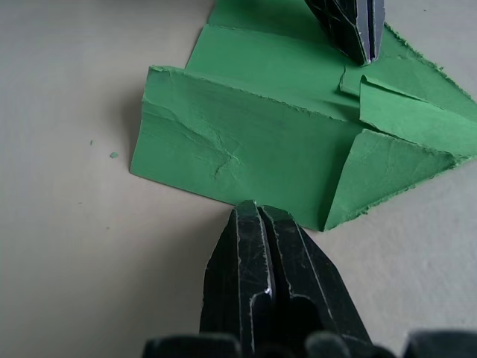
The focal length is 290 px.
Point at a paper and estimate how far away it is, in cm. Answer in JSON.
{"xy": [270, 118], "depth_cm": 10.6}
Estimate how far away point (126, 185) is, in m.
0.12
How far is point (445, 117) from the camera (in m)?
0.11
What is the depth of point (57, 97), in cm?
13.4
